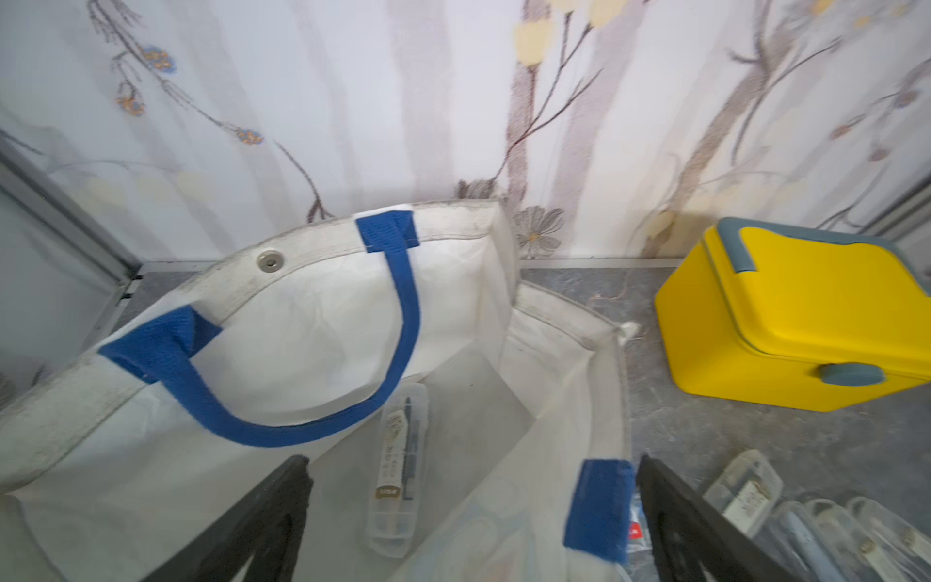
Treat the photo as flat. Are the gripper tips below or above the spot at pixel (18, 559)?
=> The gripper tips appear above the spot at pixel (18, 559) in the photo.
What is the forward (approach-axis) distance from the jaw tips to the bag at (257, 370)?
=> Close to 11.1 centimeters.
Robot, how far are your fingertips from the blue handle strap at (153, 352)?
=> It's 17.2 centimeters.
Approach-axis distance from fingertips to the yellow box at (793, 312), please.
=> Looks like 19.4 centimeters.
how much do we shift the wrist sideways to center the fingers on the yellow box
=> Around 29.3 centimeters right.
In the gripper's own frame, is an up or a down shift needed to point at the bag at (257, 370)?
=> In gripper coordinates, the vertical direction toward the bag at (257, 370) is down.
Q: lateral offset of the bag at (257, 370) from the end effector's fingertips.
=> My estimate is 14.7 centimeters left.
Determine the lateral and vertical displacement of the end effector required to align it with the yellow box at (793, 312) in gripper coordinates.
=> Move the gripper 29.3 centimeters right and 6.5 centimeters down.
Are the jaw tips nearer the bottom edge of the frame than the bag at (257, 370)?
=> Yes.
